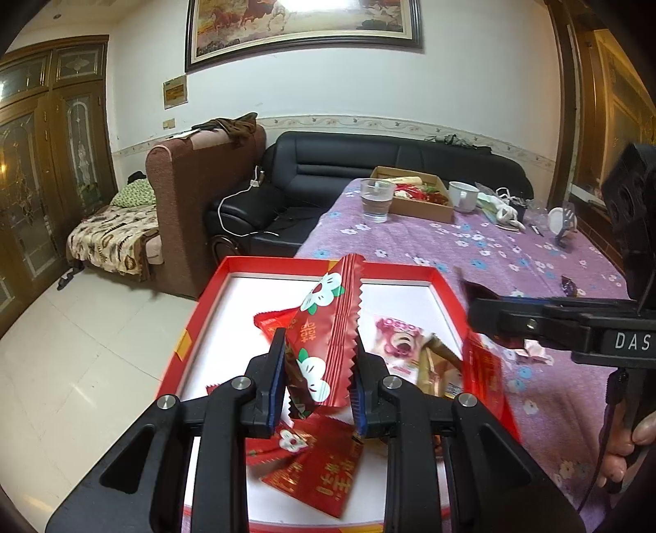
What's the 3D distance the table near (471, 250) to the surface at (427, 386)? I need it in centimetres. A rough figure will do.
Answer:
About 34 centimetres.
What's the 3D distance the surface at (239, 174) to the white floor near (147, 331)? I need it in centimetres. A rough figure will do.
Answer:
About 108 centimetres.
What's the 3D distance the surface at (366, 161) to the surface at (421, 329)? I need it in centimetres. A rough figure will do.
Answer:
About 145 centimetres.
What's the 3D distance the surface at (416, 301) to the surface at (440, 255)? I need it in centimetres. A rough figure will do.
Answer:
About 15 centimetres.
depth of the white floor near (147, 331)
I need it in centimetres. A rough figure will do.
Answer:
About 118 centimetres.
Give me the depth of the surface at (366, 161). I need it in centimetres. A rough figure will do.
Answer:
About 145 centimetres.
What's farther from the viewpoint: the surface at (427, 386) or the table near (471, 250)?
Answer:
The table near (471, 250).
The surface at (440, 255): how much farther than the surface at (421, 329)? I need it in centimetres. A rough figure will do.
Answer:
About 16 centimetres.
